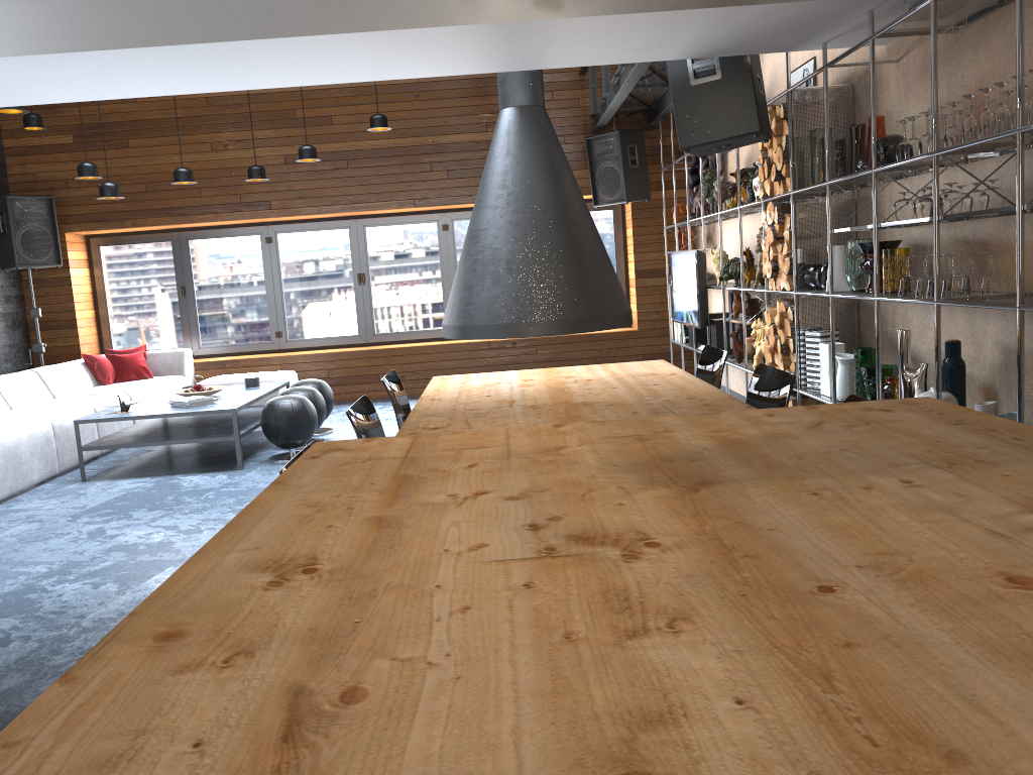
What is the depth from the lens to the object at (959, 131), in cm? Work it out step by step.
Edge pixels: (957, 109), (958, 147)
Real size parallel to the image plane: about 15.5 cm
Size in pixels = sqrt((958 - 957)^2 + (147 - 109)^2) = 38 px
Focal length: about 890 px
Distance from the camera = focal length * real size / size in pixels = 890 * 15.5 / 38 = 363.0 cm
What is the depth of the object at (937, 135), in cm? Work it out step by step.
Edge pixels: (930, 113), (928, 152)
Real size parallel to the image plane: about 17.3 cm
Size in pixels = sqrt((930 - 928)^2 + (152 - 113)^2) = 39 px
Distance from the camera = focal length * real size / size in pixels = 890 * 17.3 / 39 = 394.8 cm
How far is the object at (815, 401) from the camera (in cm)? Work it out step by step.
Edge pixels: (788, 401), (841, 401)
Real size parallel to the image plane: about 31.7 cm
Size in pixels = 841 - 788 = 53 px
Distance from the camera = focal length * real size / size in pixels = 890 * 31.7 / 53 = 532.3 cm
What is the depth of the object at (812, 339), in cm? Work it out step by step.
Edge pixels: (797, 340), (840, 340)
Real size parallel to the image plane: about 25.3 cm
Size in pixels = 840 - 797 = 43 px
Distance from the camera = focal length * real size / size in pixels = 890 * 25.3 / 43 = 523.7 cm
